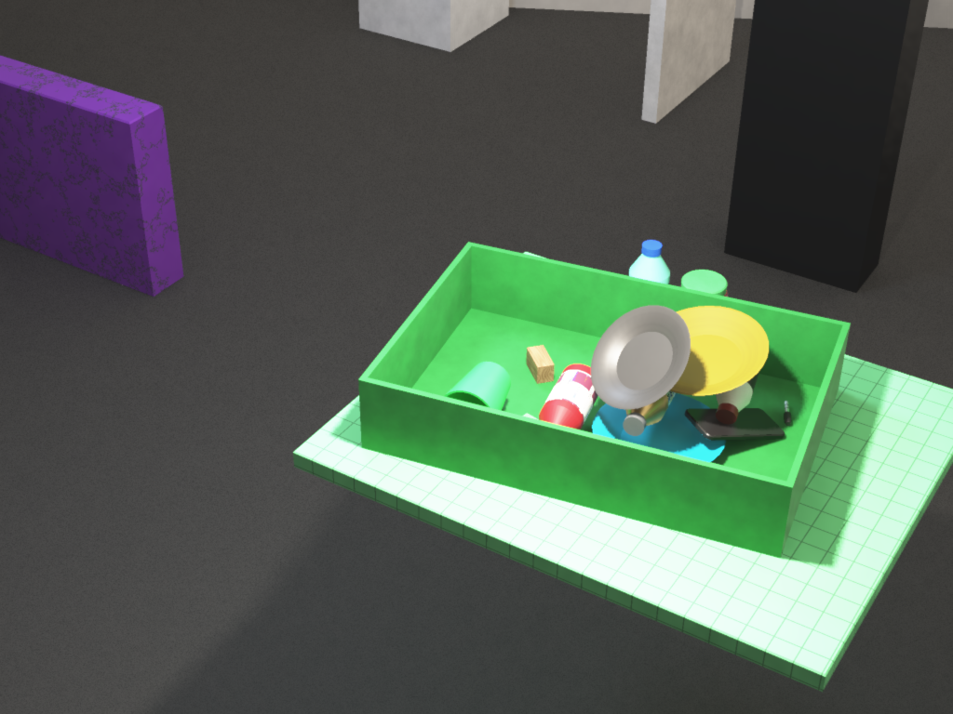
Q1. How much farther away does point (143, 184) sit than the bottle @ (570, 398)?
A. 5.1 ft
B. 9.5 ft
C. 17.8 ft
A1. A

Q2. How much farther away does point (198, 606) sit than the block @ (540, 364)?
A. 5.6 ft
B. 3.5 ft
C. 1.3 ft
D. 2.2 ft
A2. D

Q3. Say the depth of the plate @ (720, 350).
A. 21.0 ft
B. 4.0 ft
C. 7.0 ft
D. 12.1 ft
A3. C

Q4. Is point (512, 429) more remote from the camera than point (25, 260)?
A. Yes
B. No
A4. B

Q5. For this image, determine the depth of point (32, 2).
A. 17.6 ft
B. 8.4 ft
A5. A

Q6. Checking: how far is point (497, 349) from my camera right now?
A. 7.6 ft
B. 5.0 ft
C. 11.6 ft
A6. A

Q7. quick q: point (569, 384) under 3 ft from the cam?
A. Yes
B. No
A7. B

